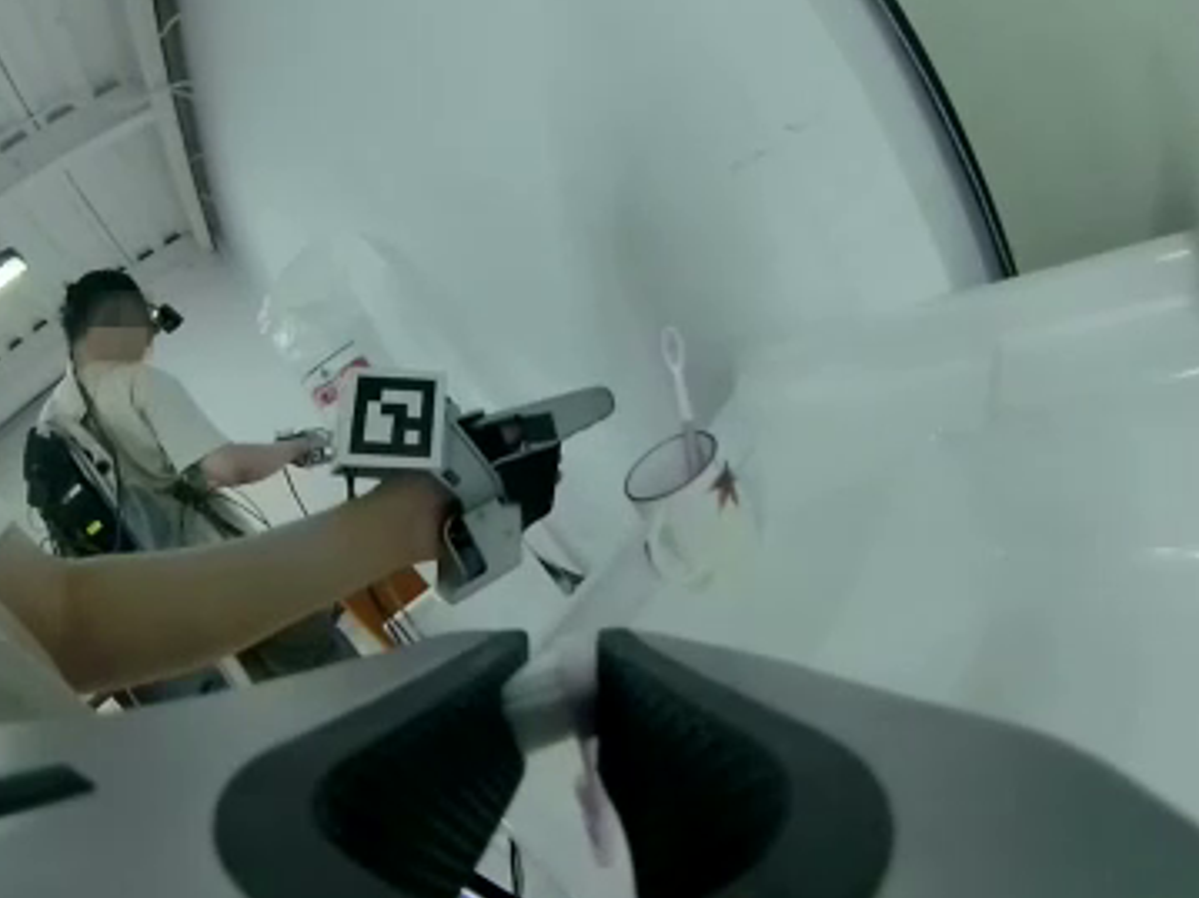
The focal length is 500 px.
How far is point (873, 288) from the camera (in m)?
0.426
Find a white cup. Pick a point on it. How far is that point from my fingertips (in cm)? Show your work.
Where the fingertips would meet: at (519, 620), depth ≈ 10.7 cm
White cup: at (686, 492), depth ≈ 32.6 cm
Ahead = object depth - fingertip depth = 32.6 - 10.7 = 21.9 cm
Right of the fingertips ≈ 9.7 cm
Down from the fingertips ≈ 2.0 cm
Distance = √(ahead² + right² + down²) = √(21.9² + 9.7² + 2.0²) = 24.0 cm
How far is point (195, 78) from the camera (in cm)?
169.9
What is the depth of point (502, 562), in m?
0.326
